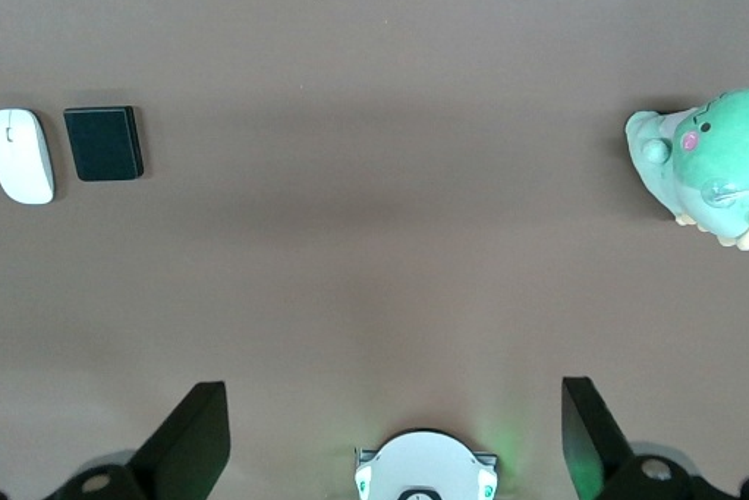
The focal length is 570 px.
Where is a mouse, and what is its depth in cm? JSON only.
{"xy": [22, 156], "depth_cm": 64.0}
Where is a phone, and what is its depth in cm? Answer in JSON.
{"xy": [103, 144], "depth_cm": 63.1}
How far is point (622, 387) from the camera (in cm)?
70.9
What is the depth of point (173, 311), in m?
0.71
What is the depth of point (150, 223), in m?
0.68
